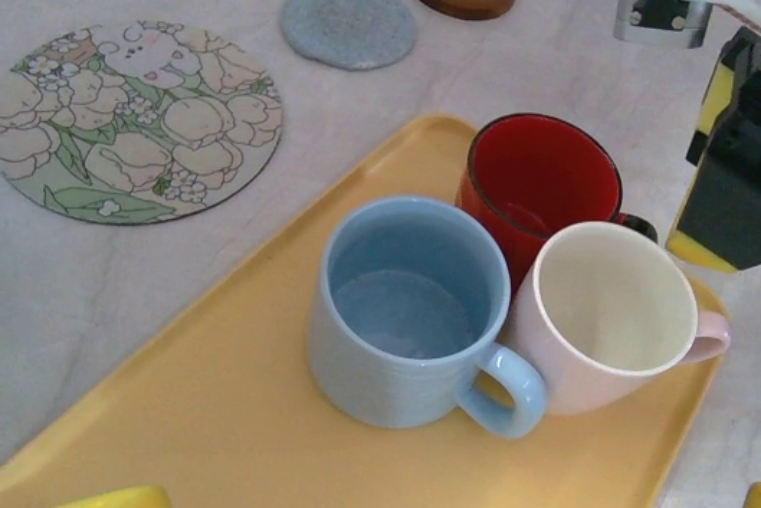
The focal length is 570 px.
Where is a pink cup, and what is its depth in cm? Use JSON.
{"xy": [612, 317], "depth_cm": 32.1}
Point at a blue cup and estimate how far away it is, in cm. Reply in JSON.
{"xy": [410, 308], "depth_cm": 34.2}
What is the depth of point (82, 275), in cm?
32.0
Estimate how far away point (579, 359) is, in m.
0.244
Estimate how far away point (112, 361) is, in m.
0.301
